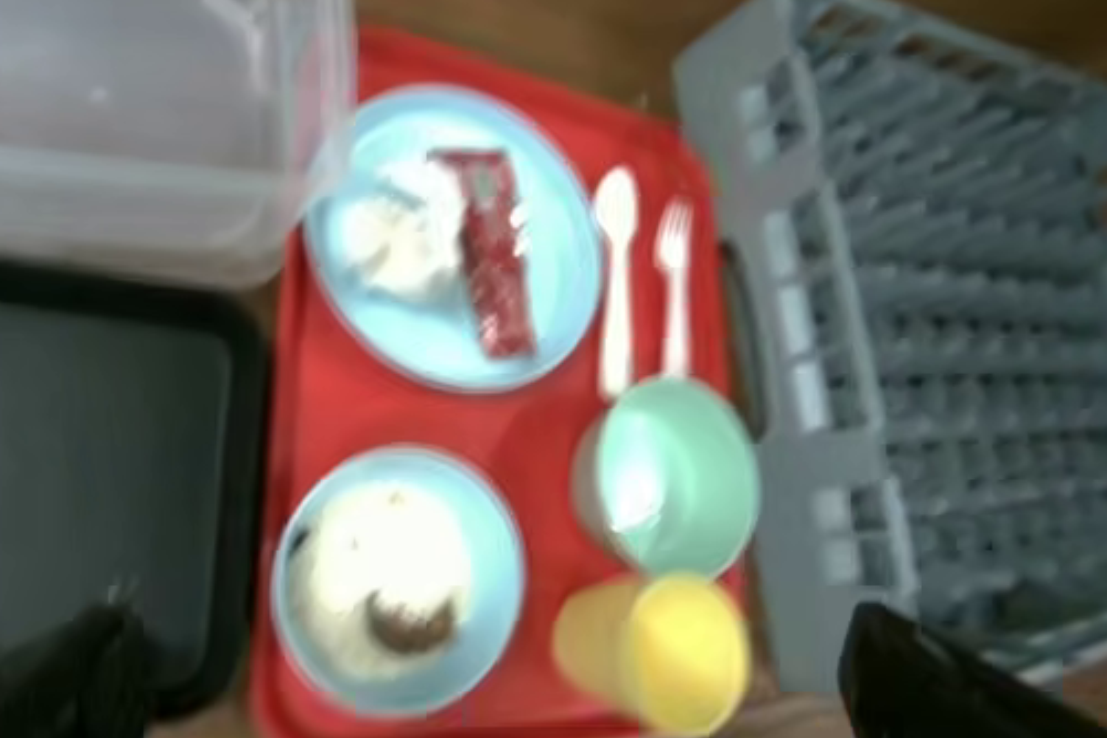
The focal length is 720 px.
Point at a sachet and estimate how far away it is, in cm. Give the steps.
Position in the image: (491, 248)
Endpoints: (467, 148), (523, 355)
Span in pixels = sqrt((523 - 467)^2 + (355 - 148)^2) = 214 px
Physical span ≈ 13.5 cm
Depth = focal length * physical span / span in pixels = 720 * 13.5 / 214 = 45.4 cm
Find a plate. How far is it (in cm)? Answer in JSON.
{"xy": [562, 248], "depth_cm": 46.3}
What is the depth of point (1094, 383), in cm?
65.9
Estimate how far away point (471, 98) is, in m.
0.446
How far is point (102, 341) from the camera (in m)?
0.336
